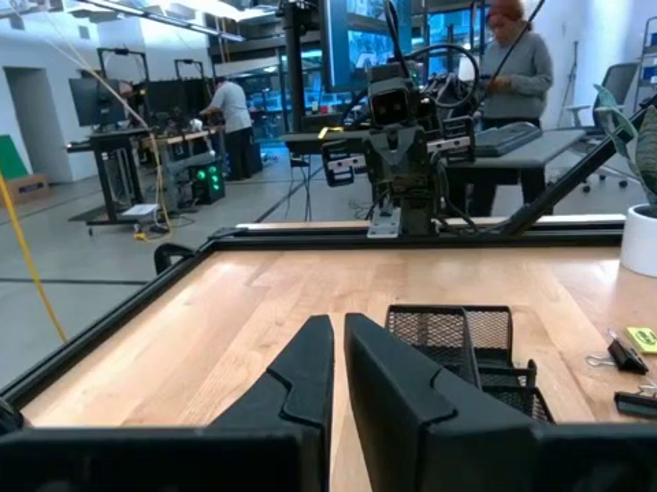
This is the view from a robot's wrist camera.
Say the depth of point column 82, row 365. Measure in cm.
Roughly 45.8 cm.

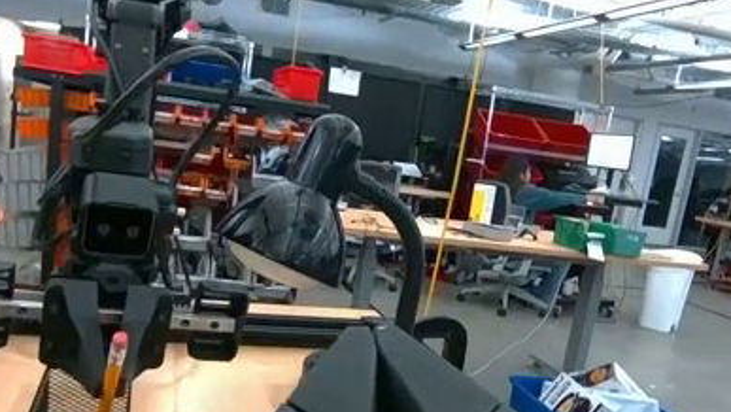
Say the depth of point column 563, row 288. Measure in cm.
Roughly 405.9 cm.

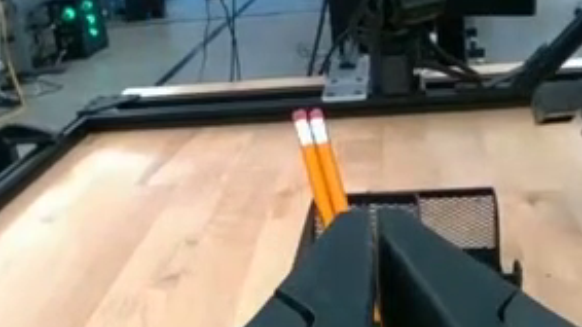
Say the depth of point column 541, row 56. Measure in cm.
Roughly 70.1 cm.

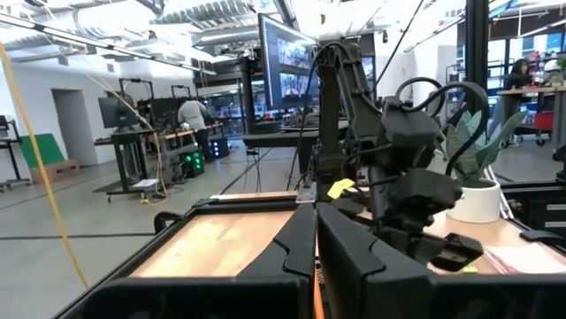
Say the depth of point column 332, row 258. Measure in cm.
Roughly 8.2 cm.

